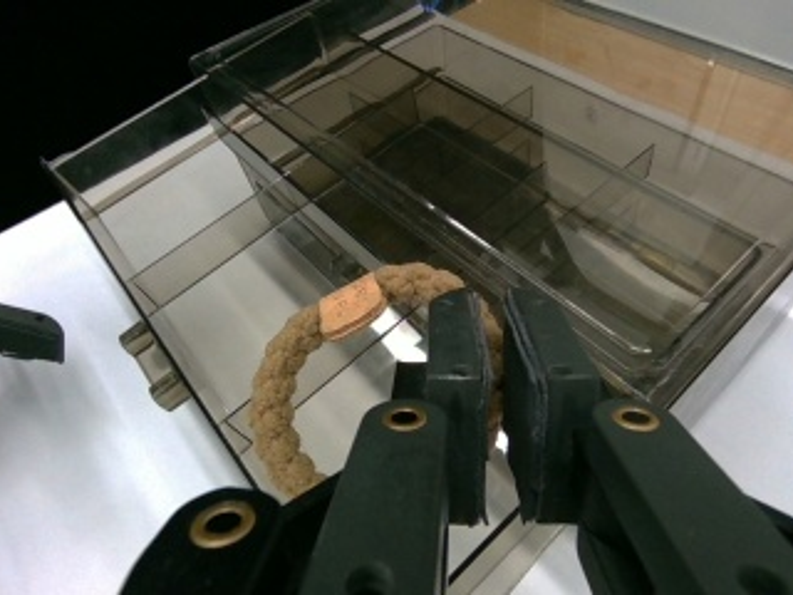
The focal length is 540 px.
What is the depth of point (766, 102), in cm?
18.8
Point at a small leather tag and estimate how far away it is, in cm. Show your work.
Location: (350, 308)
Endpoints: (320, 325), (379, 293)
Size in pixels = √((379 - 320)² + (325 - 293)²) = 67 px
True size ≈ 1.3 cm
Depth = focal length · true size / size in pixels = 540 · 1.3 / 67 = 10.5 cm
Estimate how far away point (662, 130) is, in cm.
22.4
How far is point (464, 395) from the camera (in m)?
0.077
